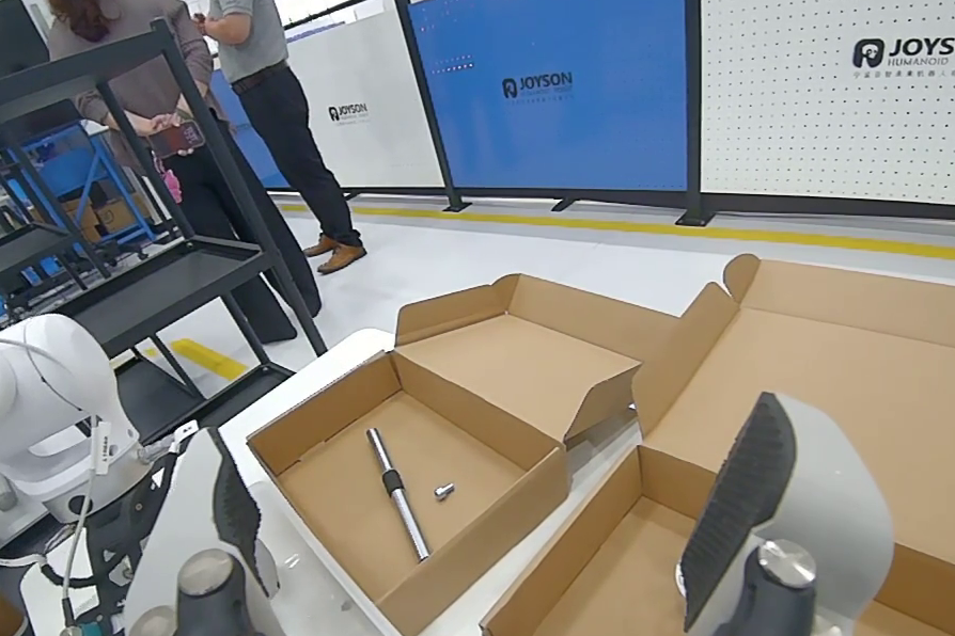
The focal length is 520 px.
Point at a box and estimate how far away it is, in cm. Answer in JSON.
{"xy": [440, 433], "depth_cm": 60.3}
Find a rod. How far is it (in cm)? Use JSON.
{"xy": [393, 483], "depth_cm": 54.3}
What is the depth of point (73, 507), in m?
0.355
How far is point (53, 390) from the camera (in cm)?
33.6
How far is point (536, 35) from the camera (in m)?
2.097
